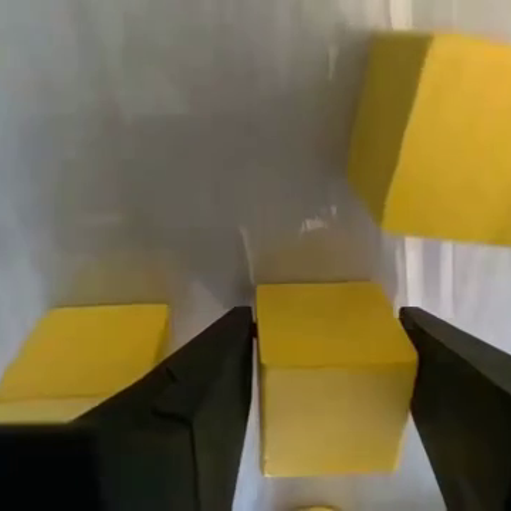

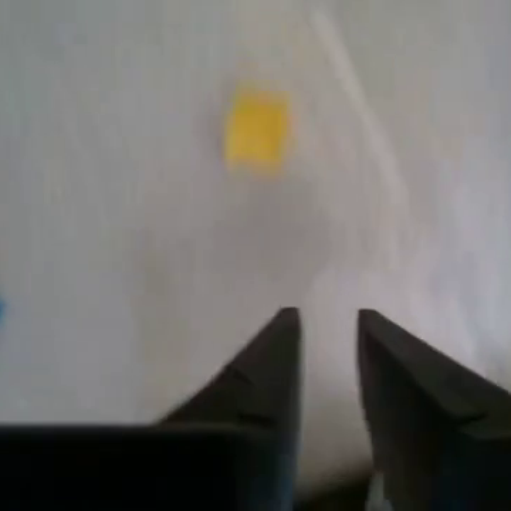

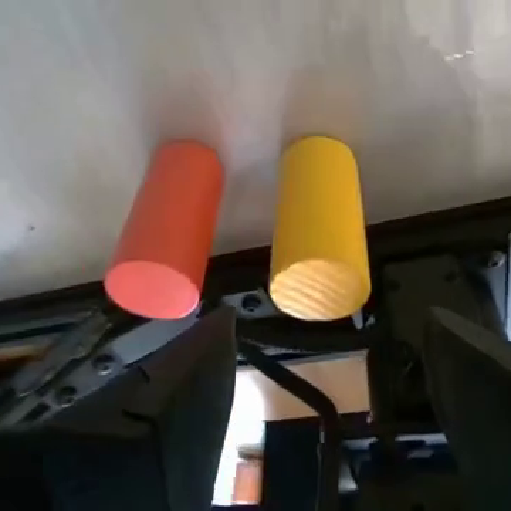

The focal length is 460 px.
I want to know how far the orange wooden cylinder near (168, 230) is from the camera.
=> 5.6 inches
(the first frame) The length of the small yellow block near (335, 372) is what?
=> 1.6 inches
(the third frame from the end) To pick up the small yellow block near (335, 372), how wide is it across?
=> 1.2 inches
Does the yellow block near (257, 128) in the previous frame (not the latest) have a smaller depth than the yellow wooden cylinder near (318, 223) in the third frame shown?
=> no
